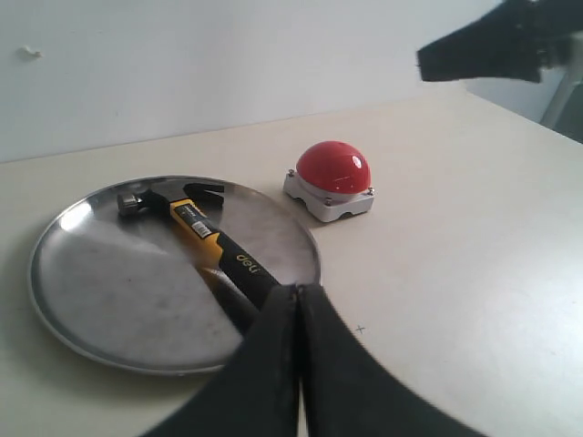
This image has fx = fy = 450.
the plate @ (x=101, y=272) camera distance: 40.6 centimeters
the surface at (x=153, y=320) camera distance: 37.1 centimeters
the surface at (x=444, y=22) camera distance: 88.5 centimeters
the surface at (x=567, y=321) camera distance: 45.3 centimeters
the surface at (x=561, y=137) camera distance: 90.5 centimeters
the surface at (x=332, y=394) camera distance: 6.9 centimeters
